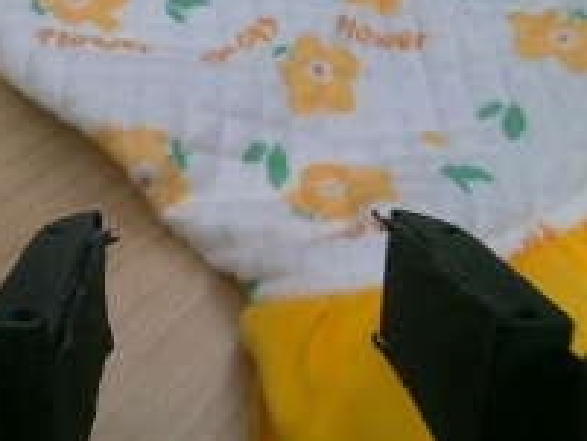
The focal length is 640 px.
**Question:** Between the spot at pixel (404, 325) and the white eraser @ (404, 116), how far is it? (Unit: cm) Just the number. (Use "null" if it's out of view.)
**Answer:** null

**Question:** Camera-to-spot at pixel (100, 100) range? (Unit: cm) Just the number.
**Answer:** 15.6

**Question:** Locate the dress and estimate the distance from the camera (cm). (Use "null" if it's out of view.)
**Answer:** (319, 62), 19.5cm

